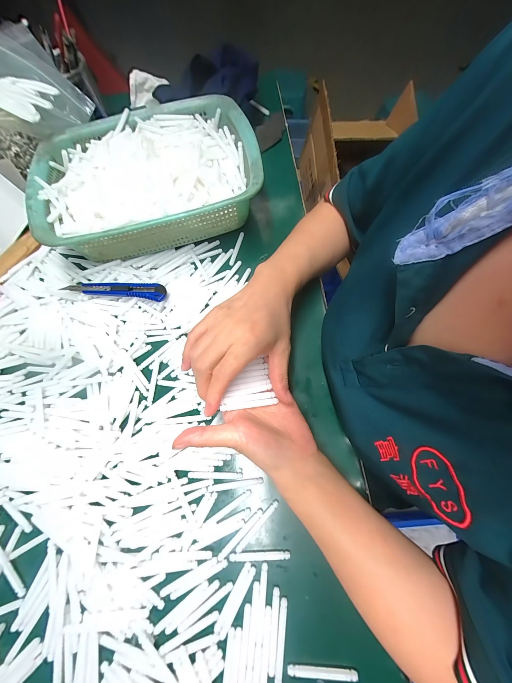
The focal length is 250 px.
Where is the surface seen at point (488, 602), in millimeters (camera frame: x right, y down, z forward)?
(157, 177, 168)

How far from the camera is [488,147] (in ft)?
0.500

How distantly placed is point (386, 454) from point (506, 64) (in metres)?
0.264

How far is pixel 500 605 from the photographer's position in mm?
160

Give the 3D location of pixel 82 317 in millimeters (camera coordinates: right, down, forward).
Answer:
(-222, -30, 318)

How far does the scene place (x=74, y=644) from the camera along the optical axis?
8.63 inches

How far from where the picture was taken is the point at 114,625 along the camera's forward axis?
22.3cm

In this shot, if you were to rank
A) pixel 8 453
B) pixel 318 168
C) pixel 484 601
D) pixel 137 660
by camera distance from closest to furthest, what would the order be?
pixel 484 601
pixel 137 660
pixel 8 453
pixel 318 168

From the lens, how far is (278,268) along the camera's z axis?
10.45 inches

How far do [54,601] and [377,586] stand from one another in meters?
0.289

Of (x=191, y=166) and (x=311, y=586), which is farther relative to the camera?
(x=191, y=166)

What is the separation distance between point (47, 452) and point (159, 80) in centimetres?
57.3

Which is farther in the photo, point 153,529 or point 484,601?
point 153,529

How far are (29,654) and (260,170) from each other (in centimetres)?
53.2

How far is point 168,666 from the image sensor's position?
8.43 inches

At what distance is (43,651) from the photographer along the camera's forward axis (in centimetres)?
22.0

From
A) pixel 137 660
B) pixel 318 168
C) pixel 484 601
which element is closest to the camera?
pixel 484 601

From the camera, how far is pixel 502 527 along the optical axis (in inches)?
5.63

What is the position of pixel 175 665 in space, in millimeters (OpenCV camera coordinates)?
(-70, 280, 214)

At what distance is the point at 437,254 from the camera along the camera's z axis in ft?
0.538

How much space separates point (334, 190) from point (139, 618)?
489 millimetres

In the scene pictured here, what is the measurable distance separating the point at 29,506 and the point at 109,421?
0.106 metres

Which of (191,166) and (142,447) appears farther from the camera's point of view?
(191,166)
